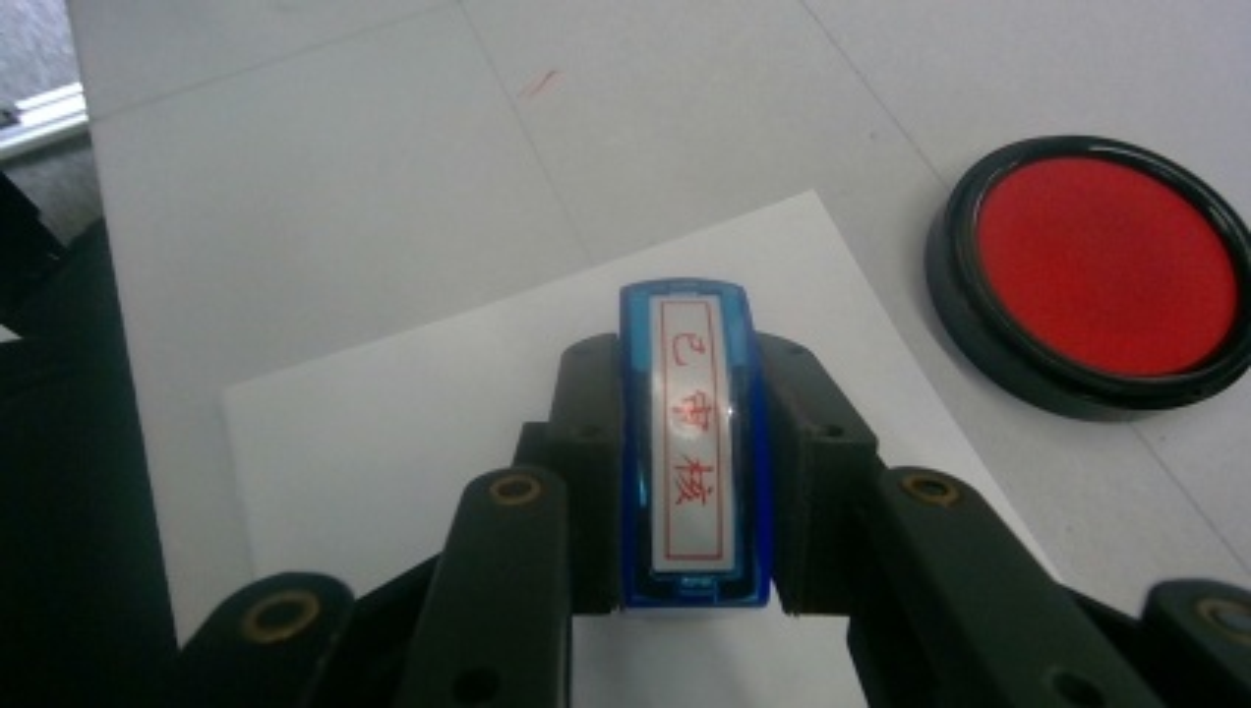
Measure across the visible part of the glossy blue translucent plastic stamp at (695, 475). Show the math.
Actual size ≈ 4.5 cm
Endpoints: (693, 281), (697, 605)
Size in the image = √((697 − 693)² + (605 − 281)²) = 324 px
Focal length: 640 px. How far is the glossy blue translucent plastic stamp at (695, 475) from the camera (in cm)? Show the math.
Depth = focal length × actual size / size in the image = 640 × 4.5 / 324 = 8.9 cm
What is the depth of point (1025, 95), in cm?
17.5
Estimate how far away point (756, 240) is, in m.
0.159
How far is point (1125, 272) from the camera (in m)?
0.141
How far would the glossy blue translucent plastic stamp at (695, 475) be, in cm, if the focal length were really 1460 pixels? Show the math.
Depth = focal length × actual size / size in the image = 1460 × 4.5 / 324 = 20.3 cm
